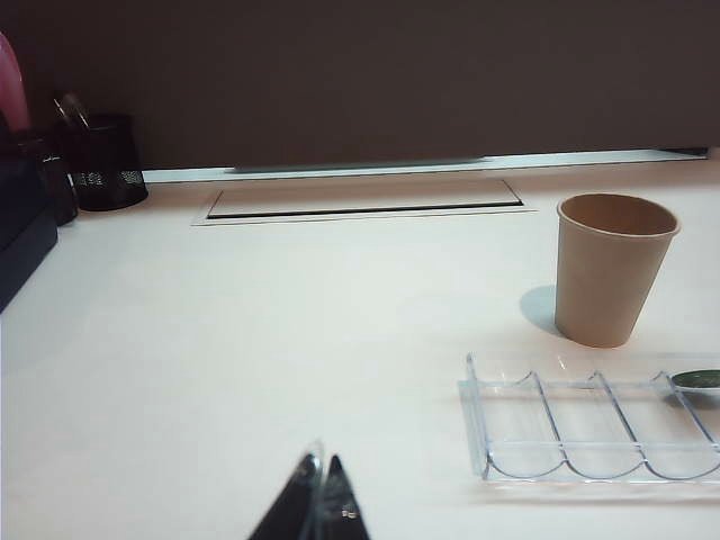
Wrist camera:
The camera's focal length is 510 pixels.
**Question:** Find the depth of the tray located at 505,434. In centimeters, please. Reply in plain English.
**Answer:** The depth is 29.6 centimetres.

**Question:** How far are the tray located at 505,434 and the cup located at 614,271 from each other (centimeters)? Reply in plain English.
**Answer:** Looks like 13.1 centimetres.

**Question:** Give me the range from the camera to the surface at 354,447. In centimeters, please. Reply in plain English.
**Answer:** 29.2 centimetres from the camera.

**Question:** Quick one: depth of the cup located at 614,271 (centimeters)? Reply in plain English.
**Answer:** About 33.5 centimetres.

**Question:** Can you tell if the surface at 618,317 is closer to the camera than the surface at 658,457? True or false?
**Answer:** false

**Question:** What's the depth to the green chip located at 698,379 (centimeters)? Reply in plain English.
**Answer:** Estimated at 31.3 centimetres.

**Question:** How much farther from the viewer is the surface at 405,86 than the surface at 183,412 (centimeters)? Reply in plain English.
**Answer:** Depth difference is 32.4 centimetres.

**Question:** Roughly how far is the green chip located at 698,379 from the surface at 658,457 in the actual scene (centimeters)? Reply in plain English.
**Answer:** Straight line: 6.5 centimetres.

